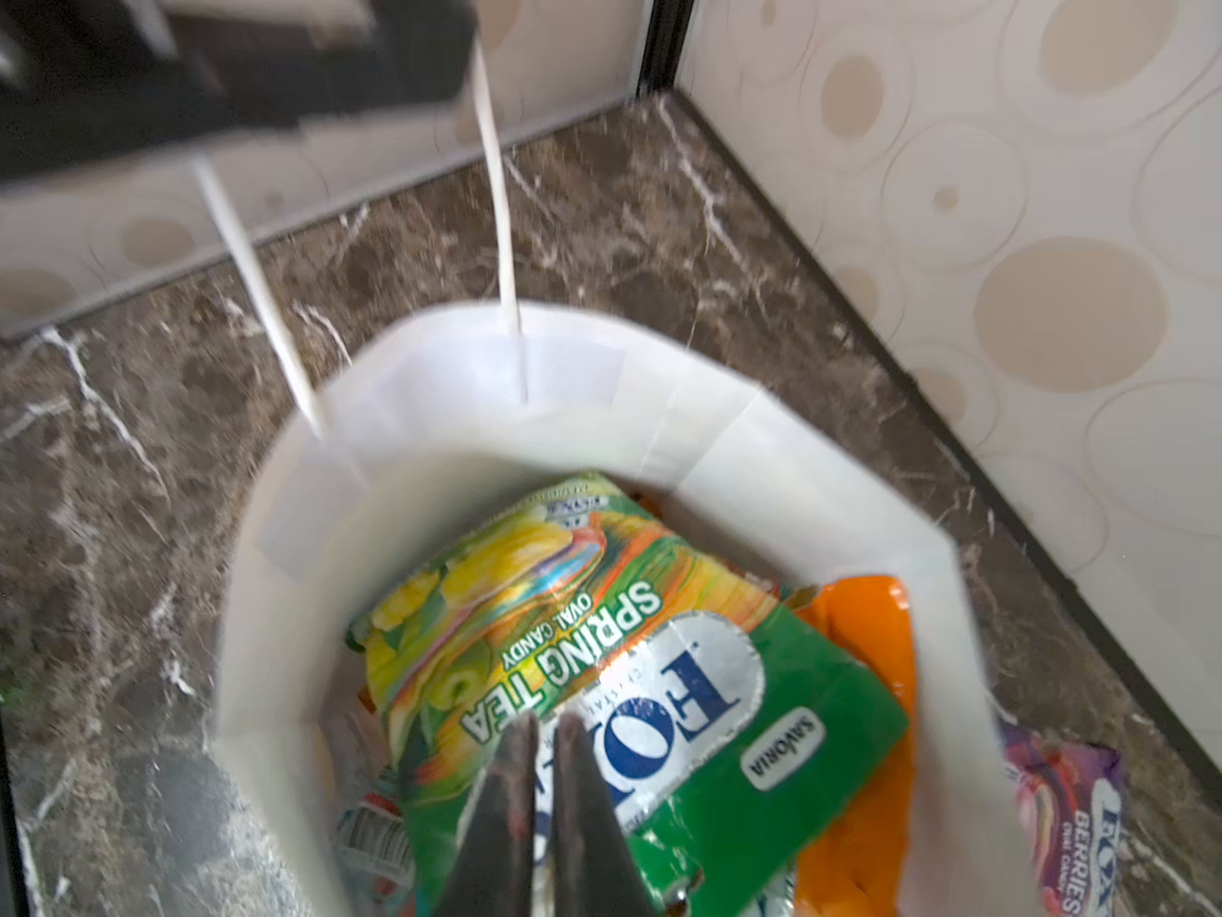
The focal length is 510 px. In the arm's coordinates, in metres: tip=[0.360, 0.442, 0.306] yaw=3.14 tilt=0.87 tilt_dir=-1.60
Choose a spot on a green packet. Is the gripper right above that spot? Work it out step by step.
Green packet: at (571, 609)
Going straight down, the gripper lands at: (531, 726)
Offset right in the image ≈ 0.013 m
Offset up in the image ≈ 0.031 m
Image right, in the arm's axes = (cos(yaw), sin(yaw)) = (cos(3.14), sin(3.14)) = (-1.000, 0.002)
Image up, in the arm's axes = (-sin(yaw), cos(yaw)) = (-0.002, -1.000)
Move = offset right × image right + offset up × image up = 0.013 × (-1.000, 0.002) + 0.031 × (-0.002, -1.000) = (-0.013, -0.031) m
Target = tip + move = (0.360, 0.442) + (-0.013, -0.031) = (0.347, 0.411) m
Distance to move = √((-0.013)² + (-0.031)²) = 0.034 m
Lined up (within 0.02 m)? 0.034 ≥ 0.02, so no
